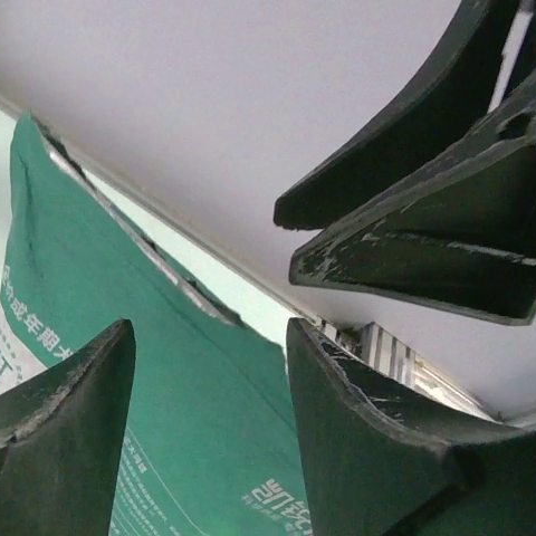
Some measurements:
the teal bag seen at 211,466 range from camera ... 18.3cm
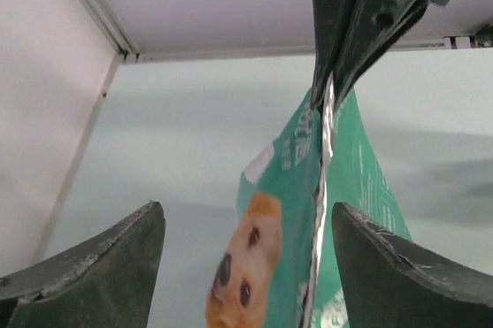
the teal bag seen at 258,287 range from camera ... 22.8cm
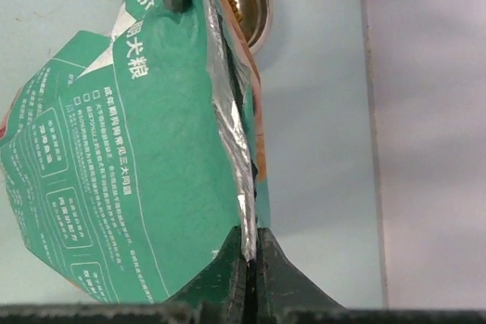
the bag seen at 127,149 range from camera ... 16.9cm
